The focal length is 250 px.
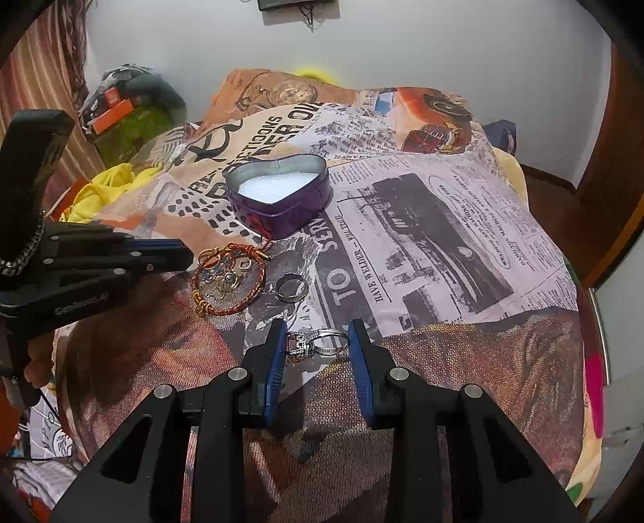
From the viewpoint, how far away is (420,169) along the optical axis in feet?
0.827

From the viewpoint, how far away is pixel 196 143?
12.59 inches

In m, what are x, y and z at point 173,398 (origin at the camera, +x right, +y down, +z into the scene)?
(-0.045, 0.042, 0.062)

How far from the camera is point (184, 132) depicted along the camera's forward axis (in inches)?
33.57

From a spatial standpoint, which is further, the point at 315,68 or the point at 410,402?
the point at 315,68

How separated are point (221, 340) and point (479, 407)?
0.441ft

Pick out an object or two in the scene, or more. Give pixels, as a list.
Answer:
- silver stone-set ring (317, 342)

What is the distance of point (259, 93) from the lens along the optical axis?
51.5 centimetres

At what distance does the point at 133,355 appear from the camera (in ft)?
0.402

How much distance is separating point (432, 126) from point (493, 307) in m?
0.477

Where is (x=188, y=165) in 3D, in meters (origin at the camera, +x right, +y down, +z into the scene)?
(-0.169, -0.136, 0.285)

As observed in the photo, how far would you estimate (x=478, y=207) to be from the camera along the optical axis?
203 millimetres

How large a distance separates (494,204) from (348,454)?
0.261m

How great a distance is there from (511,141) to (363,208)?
134.9cm

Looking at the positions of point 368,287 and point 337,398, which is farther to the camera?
point 368,287

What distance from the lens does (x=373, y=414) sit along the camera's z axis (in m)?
0.065

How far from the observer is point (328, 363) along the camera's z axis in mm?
126

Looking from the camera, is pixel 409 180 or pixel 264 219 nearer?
pixel 264 219
